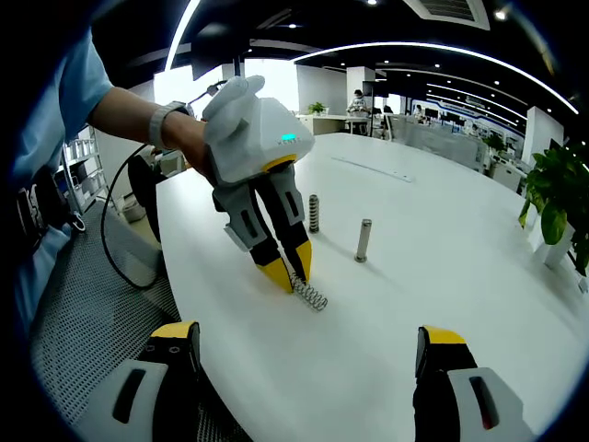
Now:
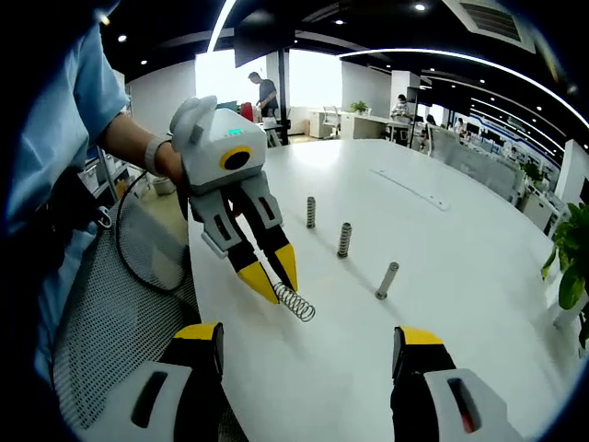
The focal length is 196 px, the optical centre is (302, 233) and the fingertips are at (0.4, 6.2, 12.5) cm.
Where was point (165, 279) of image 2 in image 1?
[138, 280]
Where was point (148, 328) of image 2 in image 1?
[125, 328]
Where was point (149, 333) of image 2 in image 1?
[126, 333]
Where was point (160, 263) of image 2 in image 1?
[133, 266]
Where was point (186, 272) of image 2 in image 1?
[160, 274]
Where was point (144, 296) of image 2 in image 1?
[120, 296]
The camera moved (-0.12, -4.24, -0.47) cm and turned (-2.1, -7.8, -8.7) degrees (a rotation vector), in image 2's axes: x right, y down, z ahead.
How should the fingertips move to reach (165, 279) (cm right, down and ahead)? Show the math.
Match in image 1: (138, 280)
Lens distortion: too large to triangulate
Depth ~ 23.4 cm
Right of the camera ~ -20.4 cm
Down from the camera ~ 6.8 cm
Offset = (right, down, depth) - fingertips = (-20.4, 6.8, 23.4) - (0.4, 6.2, 12.5) = (-20.8, 0.6, 10.9) cm
Between the fingers? no
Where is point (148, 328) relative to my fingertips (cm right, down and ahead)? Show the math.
Match in image 1: (125, 328)
Lens distortion: too large to triangulate
Depth ~ 15.3 cm
Right of the camera ~ -17.7 cm
Down from the camera ~ 10.9 cm
Offset = (right, down, depth) - fingertips = (-17.7, 10.9, 15.3) - (0.4, 6.2, 12.5) = (-18.1, 4.7, 2.8) cm
Between the fingers? no
